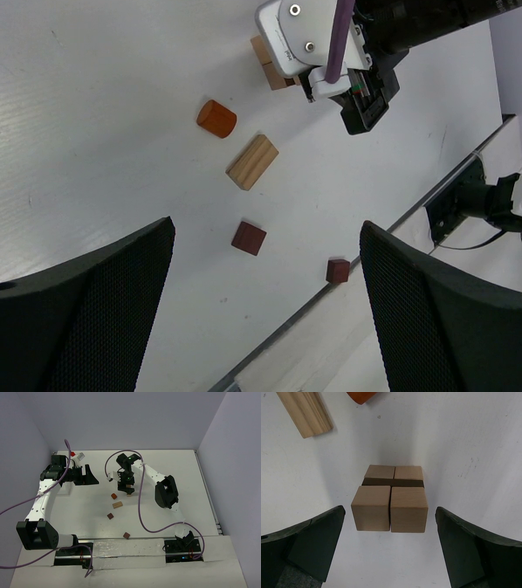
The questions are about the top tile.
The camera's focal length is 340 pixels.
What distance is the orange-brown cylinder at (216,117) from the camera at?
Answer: Approximately 13.2 in.
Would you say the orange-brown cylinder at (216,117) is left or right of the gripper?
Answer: From what I can see, left.
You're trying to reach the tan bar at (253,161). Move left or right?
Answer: Left, as far as I can tell.
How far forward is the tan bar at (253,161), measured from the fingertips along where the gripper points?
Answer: Estimated 6.9 in.
